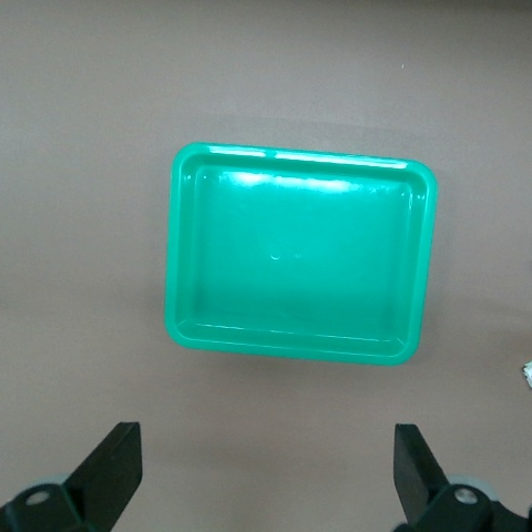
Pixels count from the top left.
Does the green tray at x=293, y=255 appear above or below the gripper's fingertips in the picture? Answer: Above
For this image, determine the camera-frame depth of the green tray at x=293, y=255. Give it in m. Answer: Approx. 0.572 m
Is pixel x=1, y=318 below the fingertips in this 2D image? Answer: No
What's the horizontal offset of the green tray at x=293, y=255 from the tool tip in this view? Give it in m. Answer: Right by 0.006 m
